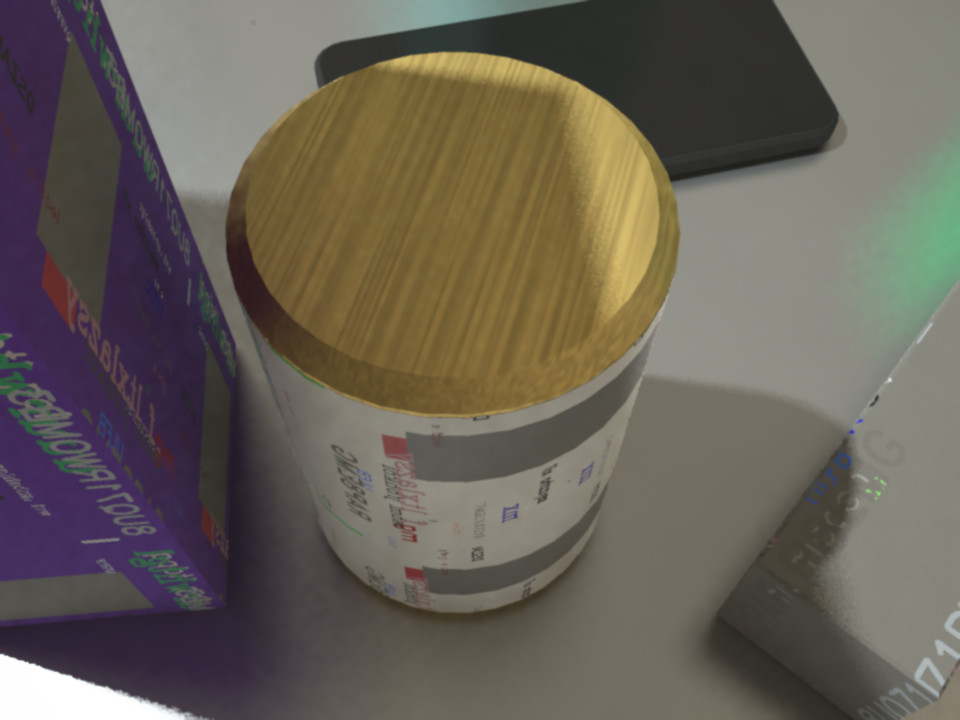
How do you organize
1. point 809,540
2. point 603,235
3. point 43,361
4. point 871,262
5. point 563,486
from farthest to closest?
point 871,262 > point 809,540 > point 563,486 > point 603,235 > point 43,361

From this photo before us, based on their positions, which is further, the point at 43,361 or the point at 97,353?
the point at 97,353

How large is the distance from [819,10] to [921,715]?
23.5cm

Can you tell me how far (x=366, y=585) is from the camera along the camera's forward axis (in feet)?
0.780

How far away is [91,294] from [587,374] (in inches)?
3.09

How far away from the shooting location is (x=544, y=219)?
0.156 m

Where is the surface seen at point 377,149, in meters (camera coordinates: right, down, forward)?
(-0.017, -0.035, 0.163)

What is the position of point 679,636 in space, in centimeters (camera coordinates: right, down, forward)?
(4.7, 6.5, 23.3)

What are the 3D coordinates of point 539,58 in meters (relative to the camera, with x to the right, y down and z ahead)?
(0.019, -0.097, 0.317)

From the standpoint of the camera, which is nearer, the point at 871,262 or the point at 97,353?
the point at 97,353

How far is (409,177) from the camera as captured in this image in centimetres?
16.0

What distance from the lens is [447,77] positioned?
6.74 inches

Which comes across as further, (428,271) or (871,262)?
(871,262)

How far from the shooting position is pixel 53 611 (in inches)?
8.86

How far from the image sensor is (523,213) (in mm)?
156

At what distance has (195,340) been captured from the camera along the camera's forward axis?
0.731ft

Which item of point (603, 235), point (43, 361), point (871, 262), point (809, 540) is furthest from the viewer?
point (871, 262)

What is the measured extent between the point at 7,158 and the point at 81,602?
128mm

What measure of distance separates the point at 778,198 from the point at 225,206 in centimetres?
16.7

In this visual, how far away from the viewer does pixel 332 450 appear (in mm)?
167

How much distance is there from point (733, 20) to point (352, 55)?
0.415ft

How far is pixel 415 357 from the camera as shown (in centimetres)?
14.3

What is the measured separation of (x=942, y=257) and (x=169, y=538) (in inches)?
8.99
